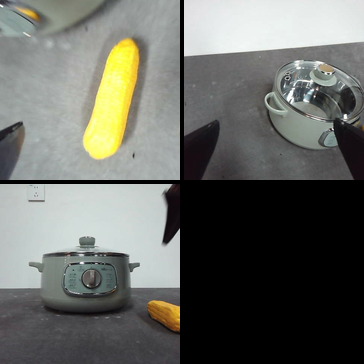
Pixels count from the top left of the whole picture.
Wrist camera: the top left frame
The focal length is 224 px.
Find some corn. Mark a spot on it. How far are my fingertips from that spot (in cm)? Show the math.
Where the fingertips would meet: at (106, 127), depth ~ 13.4 cm
Corn: at (112, 97), depth ~ 24.1 cm
Ahead = object depth - fingertip depth = 24.1 - 13.4 = 10.7 cm
Right of the fingertips ~ 0.7 cm
Down from the fingertips ~ -1.1 cm
Distance = sqrt(ahead**2 + right**2 + down**2) = sqrt(10.7**2 + 0.7**2 + (-1.1)**2) = 10.8 cm
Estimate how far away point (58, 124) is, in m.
0.290
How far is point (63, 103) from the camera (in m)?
0.291
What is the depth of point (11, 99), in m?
0.309
